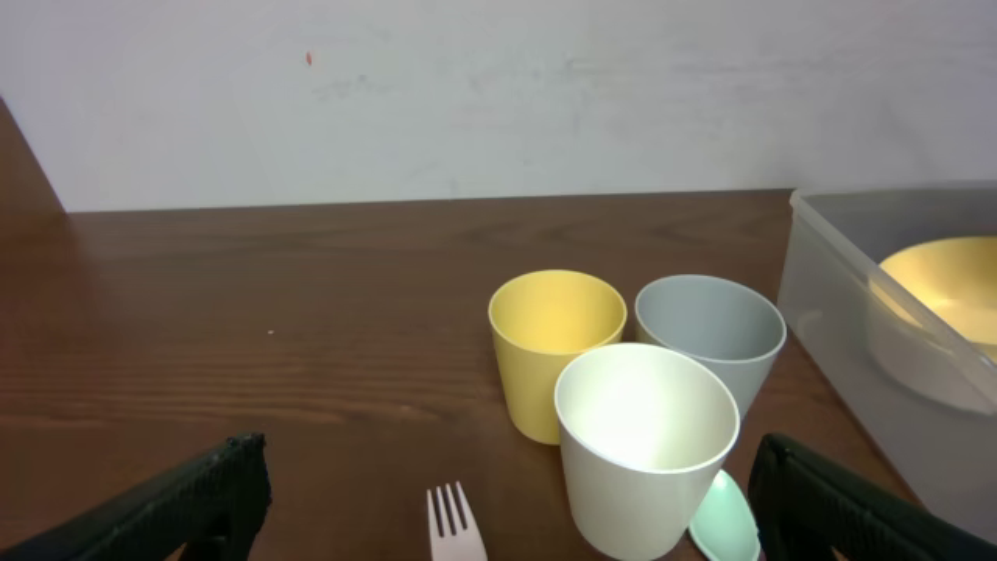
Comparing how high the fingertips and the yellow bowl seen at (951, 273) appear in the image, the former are lower.
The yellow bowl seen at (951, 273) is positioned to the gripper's right.
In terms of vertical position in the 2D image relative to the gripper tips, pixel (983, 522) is further down.
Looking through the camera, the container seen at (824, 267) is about 12.4 in away.
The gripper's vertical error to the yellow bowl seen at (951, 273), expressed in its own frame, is 2.9 in down.
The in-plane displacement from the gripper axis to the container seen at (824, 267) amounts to 8.0 in to the right and 2.3 in down.
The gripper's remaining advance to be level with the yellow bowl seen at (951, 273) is 9.5 in.
